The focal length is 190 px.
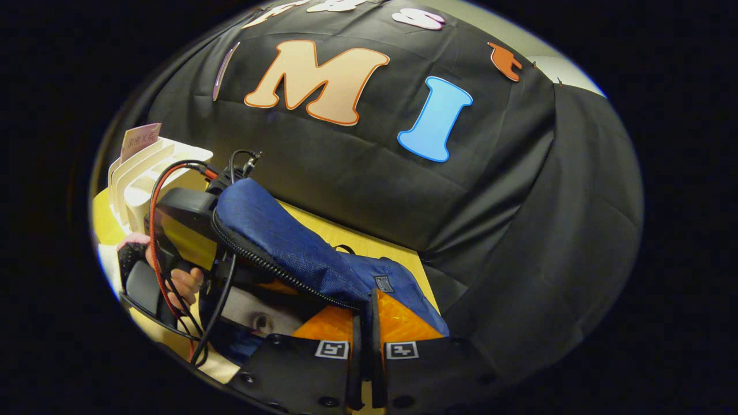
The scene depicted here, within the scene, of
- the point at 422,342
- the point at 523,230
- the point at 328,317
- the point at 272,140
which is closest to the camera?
the point at 422,342

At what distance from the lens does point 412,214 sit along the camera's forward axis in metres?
0.548

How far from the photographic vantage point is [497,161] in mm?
469

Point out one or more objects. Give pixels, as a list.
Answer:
- white bookshelf (144, 178)

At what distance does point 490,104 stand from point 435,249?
2.006ft

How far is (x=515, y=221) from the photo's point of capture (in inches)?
21.87

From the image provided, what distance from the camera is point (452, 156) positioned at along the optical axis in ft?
1.529

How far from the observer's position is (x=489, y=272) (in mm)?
598

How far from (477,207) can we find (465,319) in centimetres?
55.8

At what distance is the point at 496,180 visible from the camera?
49.7 cm

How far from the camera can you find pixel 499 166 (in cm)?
47.6

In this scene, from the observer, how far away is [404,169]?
48.3 cm

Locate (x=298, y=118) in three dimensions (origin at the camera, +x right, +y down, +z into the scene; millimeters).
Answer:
(-191, -292, 412)

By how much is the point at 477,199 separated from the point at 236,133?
0.814 m

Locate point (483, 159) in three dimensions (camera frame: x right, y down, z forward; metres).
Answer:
(0.356, -0.187, 0.469)

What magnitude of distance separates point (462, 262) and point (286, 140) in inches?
30.62

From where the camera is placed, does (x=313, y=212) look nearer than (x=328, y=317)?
No

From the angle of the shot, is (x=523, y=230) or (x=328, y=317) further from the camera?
(x=523, y=230)
